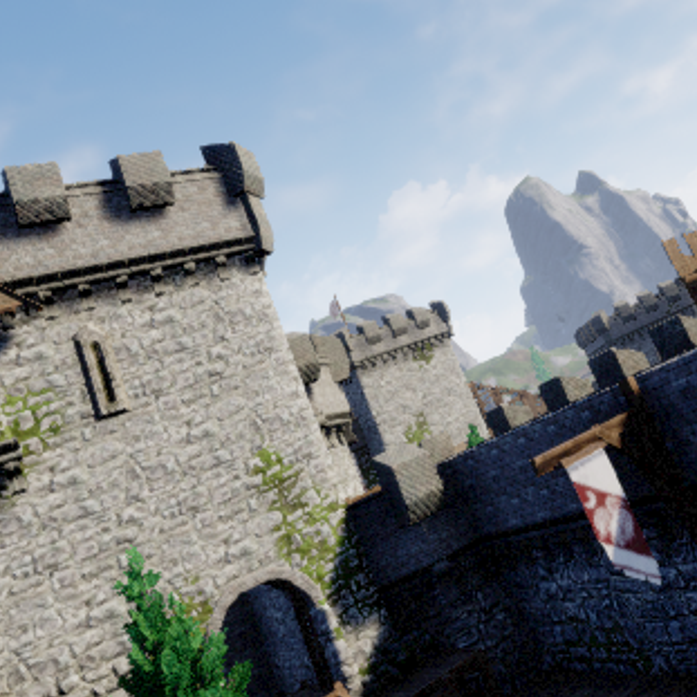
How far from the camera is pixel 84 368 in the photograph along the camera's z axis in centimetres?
2248

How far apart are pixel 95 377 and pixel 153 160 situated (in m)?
7.08

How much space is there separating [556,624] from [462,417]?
41577 millimetres

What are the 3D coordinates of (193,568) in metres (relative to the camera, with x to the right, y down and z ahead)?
(-3.94, 5.77, 21.94)

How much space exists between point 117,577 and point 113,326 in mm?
6889

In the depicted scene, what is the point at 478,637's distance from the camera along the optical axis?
2312 centimetres

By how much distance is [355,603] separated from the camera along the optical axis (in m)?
23.0

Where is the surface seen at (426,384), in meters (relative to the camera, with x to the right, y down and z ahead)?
(7.06, 2.88, 63.18)

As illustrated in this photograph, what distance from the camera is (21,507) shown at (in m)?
21.1

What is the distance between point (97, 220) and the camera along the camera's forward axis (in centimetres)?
2352

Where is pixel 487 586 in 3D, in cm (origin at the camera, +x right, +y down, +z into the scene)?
(455, 739, 2370)

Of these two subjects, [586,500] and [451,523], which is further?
[451,523]

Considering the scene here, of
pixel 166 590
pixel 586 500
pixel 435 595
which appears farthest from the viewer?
pixel 435 595

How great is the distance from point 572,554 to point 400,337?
43.4 metres

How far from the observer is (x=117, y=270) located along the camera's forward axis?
76.8 ft

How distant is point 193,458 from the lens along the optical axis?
22780mm

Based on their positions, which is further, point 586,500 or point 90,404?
point 90,404

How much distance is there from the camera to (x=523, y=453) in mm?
20288

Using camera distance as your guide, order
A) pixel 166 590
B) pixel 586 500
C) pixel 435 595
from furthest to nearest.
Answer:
pixel 435 595 > pixel 166 590 > pixel 586 500

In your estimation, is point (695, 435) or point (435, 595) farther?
point (435, 595)

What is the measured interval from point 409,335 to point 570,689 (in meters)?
44.0

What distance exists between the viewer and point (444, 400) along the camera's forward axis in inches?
2492

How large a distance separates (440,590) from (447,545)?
4.51 feet
